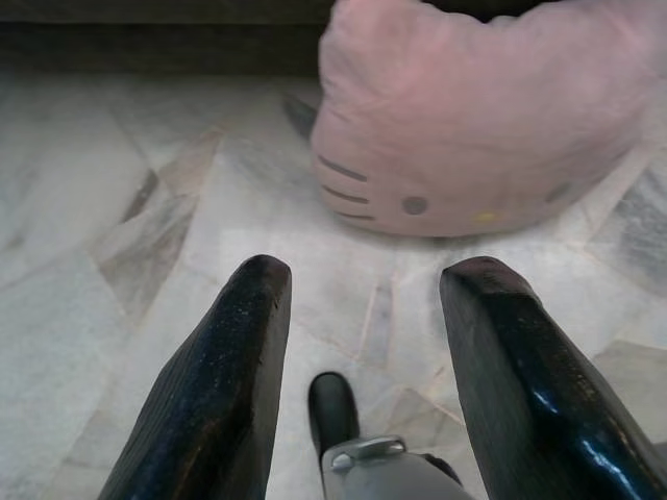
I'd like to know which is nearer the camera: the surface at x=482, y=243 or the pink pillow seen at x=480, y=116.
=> The pink pillow seen at x=480, y=116.
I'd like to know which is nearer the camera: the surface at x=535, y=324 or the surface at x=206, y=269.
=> The surface at x=535, y=324.
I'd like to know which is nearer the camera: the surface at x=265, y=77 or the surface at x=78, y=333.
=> The surface at x=78, y=333.
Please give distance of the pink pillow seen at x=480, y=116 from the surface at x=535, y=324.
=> 404 mm.
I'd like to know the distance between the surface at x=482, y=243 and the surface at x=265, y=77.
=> 499 mm.
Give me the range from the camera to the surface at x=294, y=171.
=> 716 mm.
